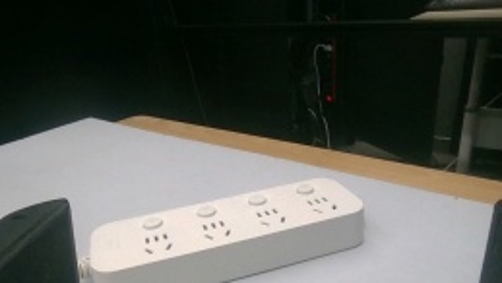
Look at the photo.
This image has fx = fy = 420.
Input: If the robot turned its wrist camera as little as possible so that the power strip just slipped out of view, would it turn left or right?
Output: Right.
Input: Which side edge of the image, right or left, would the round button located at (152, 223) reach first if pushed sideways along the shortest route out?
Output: Left.
